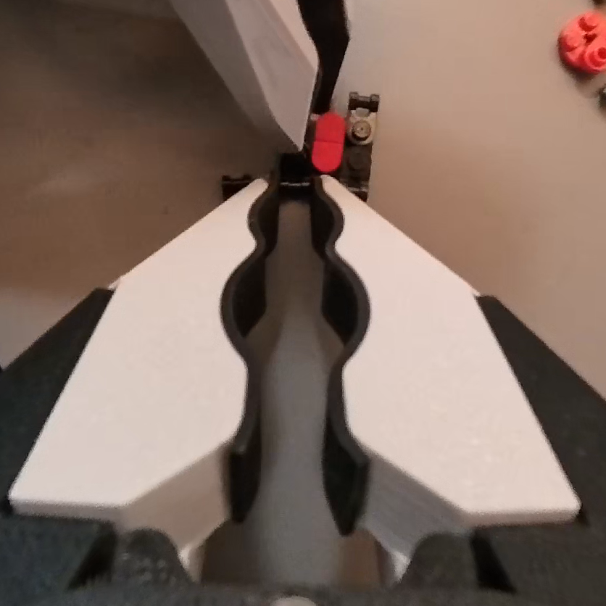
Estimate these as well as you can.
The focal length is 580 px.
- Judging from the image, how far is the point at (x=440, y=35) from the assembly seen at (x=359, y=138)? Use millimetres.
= 38
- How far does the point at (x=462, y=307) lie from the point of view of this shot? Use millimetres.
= 93
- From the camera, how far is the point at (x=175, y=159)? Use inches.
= 6.1
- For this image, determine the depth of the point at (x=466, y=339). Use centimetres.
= 8.7
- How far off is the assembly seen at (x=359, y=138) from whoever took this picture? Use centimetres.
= 15.4
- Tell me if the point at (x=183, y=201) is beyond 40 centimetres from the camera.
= no
